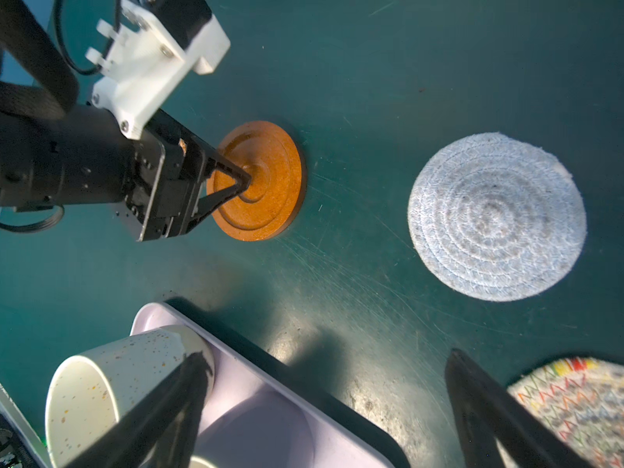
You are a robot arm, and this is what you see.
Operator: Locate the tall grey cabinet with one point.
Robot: I don't see any tall grey cabinet in this image.
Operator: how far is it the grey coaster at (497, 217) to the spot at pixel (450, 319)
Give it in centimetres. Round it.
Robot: 8 cm
